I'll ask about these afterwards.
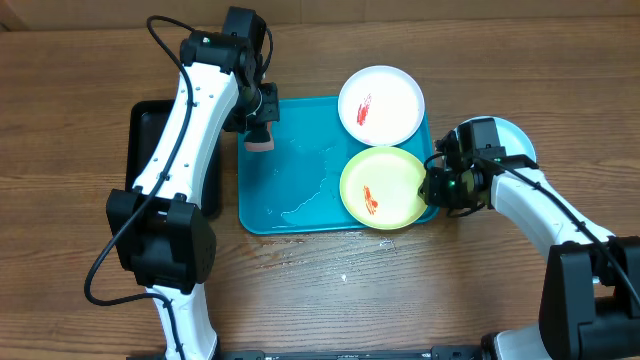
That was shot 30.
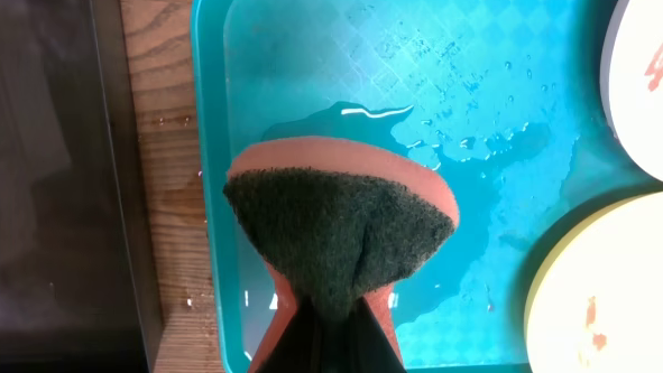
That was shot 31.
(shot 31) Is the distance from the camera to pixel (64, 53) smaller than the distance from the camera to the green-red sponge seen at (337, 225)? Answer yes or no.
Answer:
no
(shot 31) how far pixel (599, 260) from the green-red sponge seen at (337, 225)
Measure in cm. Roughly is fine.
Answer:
25 centimeters
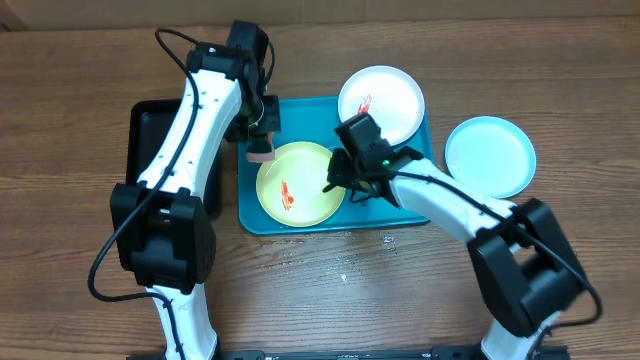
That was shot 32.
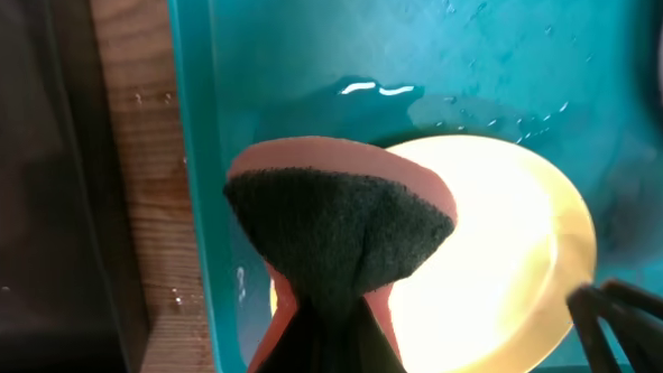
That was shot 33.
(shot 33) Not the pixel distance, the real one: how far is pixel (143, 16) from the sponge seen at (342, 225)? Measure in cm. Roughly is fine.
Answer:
16 centimeters
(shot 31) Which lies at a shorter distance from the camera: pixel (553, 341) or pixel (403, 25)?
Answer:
pixel (403, 25)
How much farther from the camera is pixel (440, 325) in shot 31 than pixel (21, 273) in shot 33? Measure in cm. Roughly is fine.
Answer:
6 centimeters
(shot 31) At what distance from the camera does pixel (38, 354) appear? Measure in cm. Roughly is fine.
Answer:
26 centimeters
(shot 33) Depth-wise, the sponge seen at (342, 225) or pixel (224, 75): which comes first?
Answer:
the sponge seen at (342, 225)
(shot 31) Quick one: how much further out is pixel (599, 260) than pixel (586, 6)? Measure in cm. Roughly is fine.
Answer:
4 centimeters
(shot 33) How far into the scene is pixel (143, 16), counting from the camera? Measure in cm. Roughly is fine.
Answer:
17 centimeters
